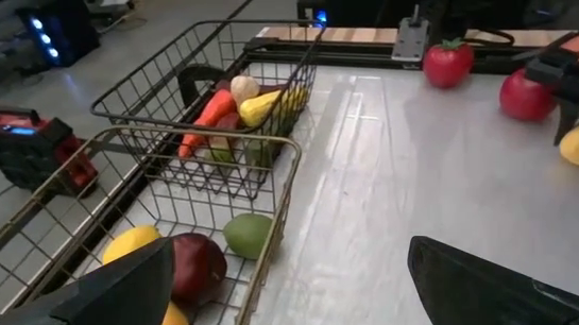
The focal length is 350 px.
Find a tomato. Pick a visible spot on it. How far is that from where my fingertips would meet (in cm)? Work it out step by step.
Where the fingertips would meet: pixel (292, 254), depth ≈ 11.0 cm
Tomato: pixel (447, 62), depth ≈ 52.2 cm
Forward = object depth - fingertip depth = 52.2 - 11.0 = 41.2 cm
Right of the fingertips ≈ 27.7 cm
Down from the fingertips ≈ -22.2 cm
Total distance = √(forward² + right² + down²) = √(41.2² + 27.7² + (-22.2)²) = 54.4 cm
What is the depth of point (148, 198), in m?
0.459
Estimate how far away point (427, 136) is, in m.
0.478
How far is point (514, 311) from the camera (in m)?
0.067
